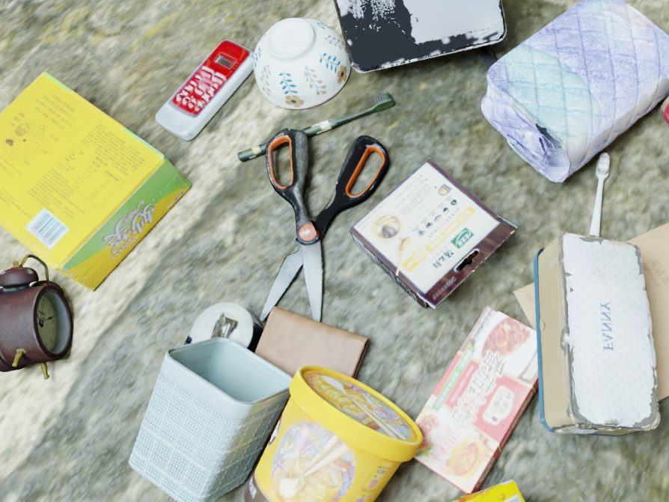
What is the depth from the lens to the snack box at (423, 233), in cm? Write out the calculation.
Edges: (389, 276), (472, 193)
Actual span parallel to the image plane ≈ 11.6 cm
Span in the image = √((472 − 389)² + (276 − 193)²) = 117 px
Focal length ≈ 690 px
Depth = focal length × actual span ÷ span in the image = 690 × 11.6 ÷ 117 = 68.4 cm
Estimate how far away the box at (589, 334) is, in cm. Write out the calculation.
Edges: (590, 236), (601, 433)
Actual span parallel to the image plane ≈ 17.1 cm
Span in the image = √((601 − 590)² + (433 − 236)²) = 197 px
Depth = focal length × actual span ÷ span in the image = 690 × 17.1 ÷ 197 = 59.9 cm
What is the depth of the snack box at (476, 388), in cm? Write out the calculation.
Edges: (526, 324), (437, 474)
Actual span parallel to the image plane ≈ 15.6 cm
Span in the image = √((526 − 437)² + (474 − 324)²) = 174 px
Depth = focal length × actual span ÷ span in the image = 690 × 15.6 ÷ 174 = 61.9 cm
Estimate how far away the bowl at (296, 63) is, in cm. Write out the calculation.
Edges: (254, 64), (350, 64)
Actual span parallel to the image plane ≈ 11.1 cm
Span in the image = 350 − 254 = 96 px
Depth = focal length × actual span ÷ span in the image = 690 × 11.1 ÷ 96 = 79.8 cm
